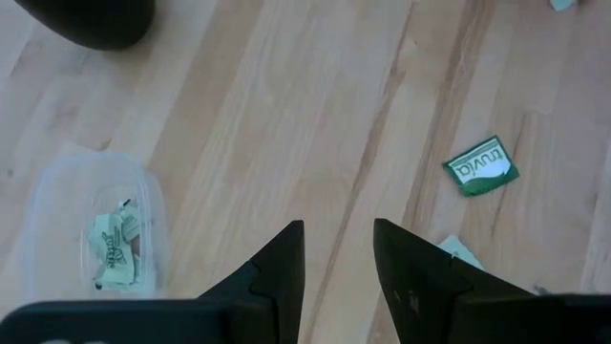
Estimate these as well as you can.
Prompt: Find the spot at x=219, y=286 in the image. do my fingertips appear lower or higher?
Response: higher

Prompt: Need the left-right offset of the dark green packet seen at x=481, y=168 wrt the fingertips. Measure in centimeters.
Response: right 13.3 cm

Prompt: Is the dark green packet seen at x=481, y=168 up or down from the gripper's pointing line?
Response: down

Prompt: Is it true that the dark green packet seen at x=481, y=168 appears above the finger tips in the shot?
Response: yes

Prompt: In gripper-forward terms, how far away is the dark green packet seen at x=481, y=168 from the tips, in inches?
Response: 5.7 in

